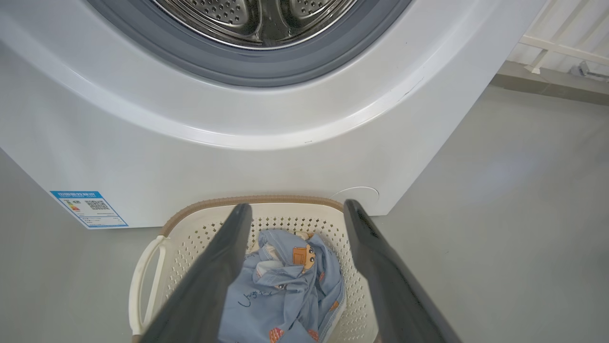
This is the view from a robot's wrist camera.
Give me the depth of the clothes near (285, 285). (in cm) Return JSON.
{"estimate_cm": 32.9}

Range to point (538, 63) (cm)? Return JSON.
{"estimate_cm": 119.3}

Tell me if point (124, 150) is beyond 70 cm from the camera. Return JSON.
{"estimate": false}

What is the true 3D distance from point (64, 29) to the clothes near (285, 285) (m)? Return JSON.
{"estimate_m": 0.366}

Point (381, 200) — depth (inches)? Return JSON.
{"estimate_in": 18.5}

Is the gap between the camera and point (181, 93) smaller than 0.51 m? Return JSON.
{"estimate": true}

